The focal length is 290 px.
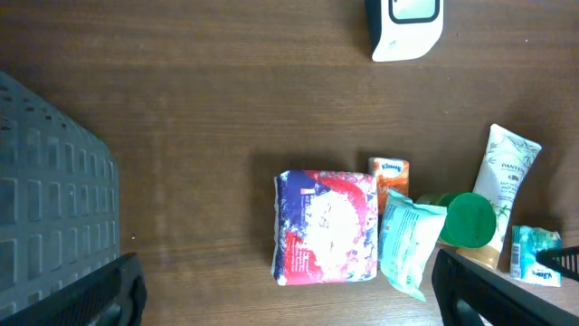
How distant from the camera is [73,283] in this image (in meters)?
0.073

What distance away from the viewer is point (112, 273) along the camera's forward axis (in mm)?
82

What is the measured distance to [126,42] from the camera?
0.402 metres

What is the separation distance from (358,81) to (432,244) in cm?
24.5

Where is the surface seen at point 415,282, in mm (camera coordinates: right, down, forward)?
(156, 149, 364)

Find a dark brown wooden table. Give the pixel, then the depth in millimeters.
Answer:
(181, 108), 400 millimeters

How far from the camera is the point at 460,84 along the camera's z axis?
459mm

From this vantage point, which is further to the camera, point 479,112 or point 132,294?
point 479,112

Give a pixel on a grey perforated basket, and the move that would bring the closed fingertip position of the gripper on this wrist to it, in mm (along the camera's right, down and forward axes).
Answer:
(45, 181), offset (-188, -20, 128)

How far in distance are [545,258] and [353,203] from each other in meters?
0.289

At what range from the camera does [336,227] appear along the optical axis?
34.4cm

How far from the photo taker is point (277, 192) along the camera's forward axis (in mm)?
367

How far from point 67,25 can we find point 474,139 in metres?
0.609

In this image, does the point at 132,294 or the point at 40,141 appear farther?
the point at 40,141

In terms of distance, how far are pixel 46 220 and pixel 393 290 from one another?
40.0cm

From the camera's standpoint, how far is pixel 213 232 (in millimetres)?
386

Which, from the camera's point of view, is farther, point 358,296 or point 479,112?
point 479,112

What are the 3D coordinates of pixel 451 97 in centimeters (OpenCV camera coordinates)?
(25.1, -10.3, 45.4)

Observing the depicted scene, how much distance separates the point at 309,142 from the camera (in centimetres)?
41.7
